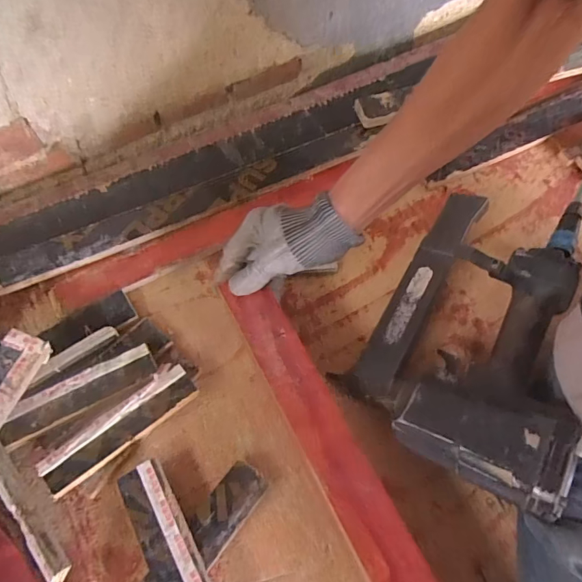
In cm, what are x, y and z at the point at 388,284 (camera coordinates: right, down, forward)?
(12.2, -0.7, 55.7)

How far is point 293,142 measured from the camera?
665 mm

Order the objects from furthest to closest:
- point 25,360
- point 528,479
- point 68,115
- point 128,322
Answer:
point 68,115 > point 128,322 > point 25,360 > point 528,479

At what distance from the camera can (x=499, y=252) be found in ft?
1.887

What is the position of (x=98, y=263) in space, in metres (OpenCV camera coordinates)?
(-0.234, -0.032, 0.552)

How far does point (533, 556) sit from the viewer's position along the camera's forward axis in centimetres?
39.3

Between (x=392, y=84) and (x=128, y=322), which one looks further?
(x=392, y=84)

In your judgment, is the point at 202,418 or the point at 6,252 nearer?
the point at 202,418

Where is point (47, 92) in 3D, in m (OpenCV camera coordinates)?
(-0.292, -0.236, 0.556)

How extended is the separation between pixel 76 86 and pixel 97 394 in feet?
1.238

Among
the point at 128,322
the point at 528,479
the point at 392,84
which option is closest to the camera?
the point at 528,479

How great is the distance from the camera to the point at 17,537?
0.412 meters

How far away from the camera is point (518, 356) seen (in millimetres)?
426

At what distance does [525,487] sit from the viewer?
351 millimetres

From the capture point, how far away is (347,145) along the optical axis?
63.9 cm

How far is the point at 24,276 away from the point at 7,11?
10.70 inches

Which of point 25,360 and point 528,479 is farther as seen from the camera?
point 25,360

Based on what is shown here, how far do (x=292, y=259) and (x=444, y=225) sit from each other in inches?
8.96

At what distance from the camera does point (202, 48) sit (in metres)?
0.622

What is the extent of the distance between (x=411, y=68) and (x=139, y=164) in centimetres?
45.8

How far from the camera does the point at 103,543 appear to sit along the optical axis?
1.387 feet

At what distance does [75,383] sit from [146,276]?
14.8 cm

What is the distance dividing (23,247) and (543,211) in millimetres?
679
